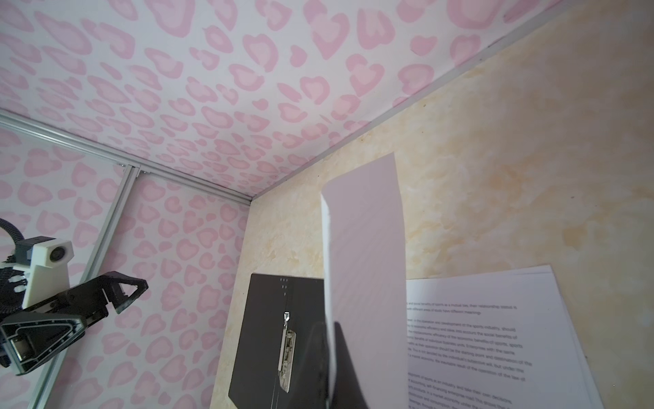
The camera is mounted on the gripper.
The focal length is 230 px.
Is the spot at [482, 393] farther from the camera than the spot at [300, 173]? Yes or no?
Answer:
no
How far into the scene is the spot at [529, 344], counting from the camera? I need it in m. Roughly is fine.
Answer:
Its depth is about 0.21 m.
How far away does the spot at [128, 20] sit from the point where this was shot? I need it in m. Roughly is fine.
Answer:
Depth: 0.37 m.
